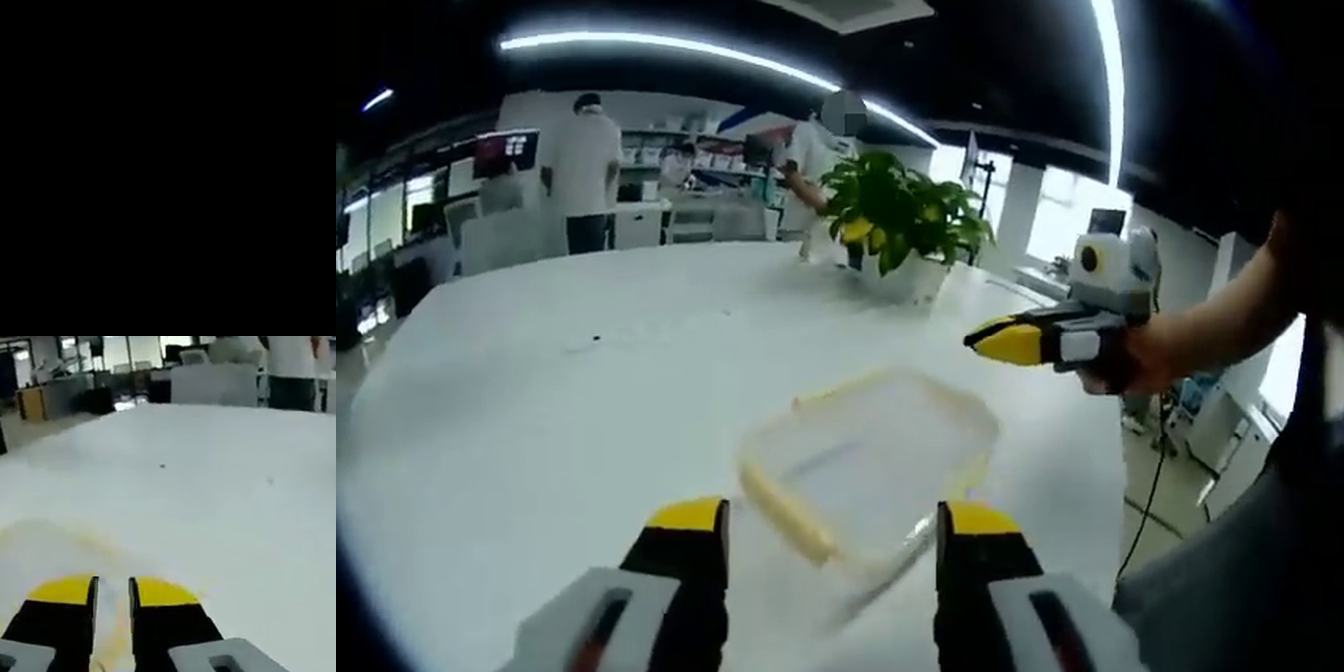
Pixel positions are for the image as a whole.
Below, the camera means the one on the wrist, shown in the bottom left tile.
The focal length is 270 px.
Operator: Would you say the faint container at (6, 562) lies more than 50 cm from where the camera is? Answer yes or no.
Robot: No
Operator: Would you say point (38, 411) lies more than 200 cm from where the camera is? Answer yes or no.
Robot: Yes
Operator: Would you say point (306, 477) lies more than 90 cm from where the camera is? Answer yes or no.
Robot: No
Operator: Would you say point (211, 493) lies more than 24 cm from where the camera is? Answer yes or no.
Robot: Yes
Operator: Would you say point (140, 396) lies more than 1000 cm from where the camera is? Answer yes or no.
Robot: No
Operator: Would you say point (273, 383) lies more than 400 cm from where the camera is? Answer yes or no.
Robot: No
